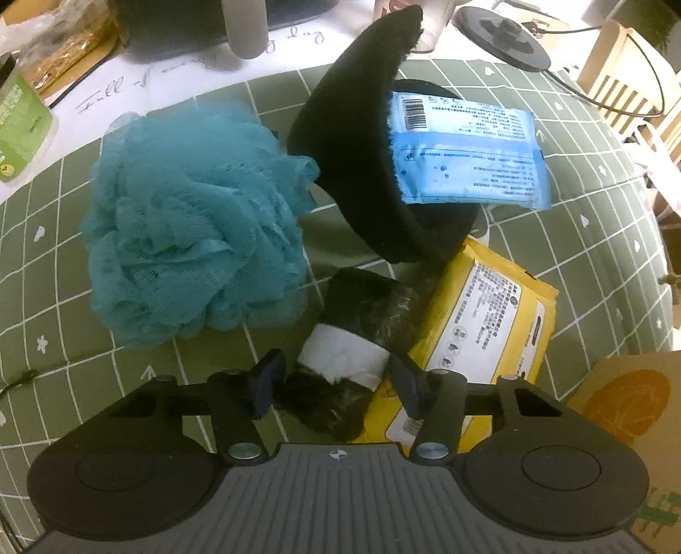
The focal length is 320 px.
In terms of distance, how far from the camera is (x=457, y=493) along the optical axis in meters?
0.05

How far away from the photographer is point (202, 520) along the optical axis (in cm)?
3.9

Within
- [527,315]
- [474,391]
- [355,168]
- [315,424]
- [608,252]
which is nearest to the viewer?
[474,391]

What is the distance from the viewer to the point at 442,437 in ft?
0.21

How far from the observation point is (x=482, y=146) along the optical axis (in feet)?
0.58

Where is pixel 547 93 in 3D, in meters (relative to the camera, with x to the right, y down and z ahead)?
(0.264, -0.239, 0.279)

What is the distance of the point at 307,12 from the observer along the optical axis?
236 mm

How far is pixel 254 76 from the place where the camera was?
0.23m

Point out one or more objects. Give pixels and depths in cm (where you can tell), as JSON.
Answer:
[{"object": "green grid-patterned tablecloth", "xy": [574, 238], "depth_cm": 22.4}, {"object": "white paper band", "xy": [355, 347]}, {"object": "flat yellow wipes packet", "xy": [481, 333], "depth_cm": 15.5}, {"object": "fluffy teal mesh bath sponge", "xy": [191, 225]}, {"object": "light blue wipes packet", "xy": [463, 157], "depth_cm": 17.6}]

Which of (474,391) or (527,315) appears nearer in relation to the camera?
(474,391)

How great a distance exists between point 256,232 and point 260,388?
0.06m

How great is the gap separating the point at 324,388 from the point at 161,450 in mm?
93

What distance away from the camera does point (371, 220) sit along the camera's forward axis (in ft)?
0.44

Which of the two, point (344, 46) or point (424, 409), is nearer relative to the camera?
point (424, 409)

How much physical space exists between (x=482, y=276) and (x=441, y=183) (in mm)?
60

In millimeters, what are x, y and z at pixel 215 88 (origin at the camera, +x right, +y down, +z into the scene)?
(-107, -170, 223)

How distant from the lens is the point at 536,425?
2.41 inches

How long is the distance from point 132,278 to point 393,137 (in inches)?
6.26
